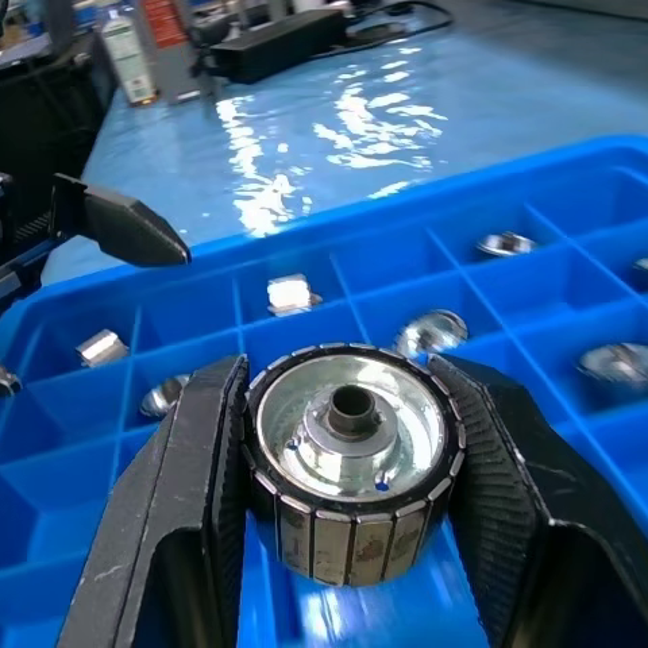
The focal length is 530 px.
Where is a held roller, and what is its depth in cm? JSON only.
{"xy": [348, 466], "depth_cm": 7.4}
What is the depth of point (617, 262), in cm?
23.5
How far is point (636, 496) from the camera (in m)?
0.148
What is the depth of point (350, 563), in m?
0.076
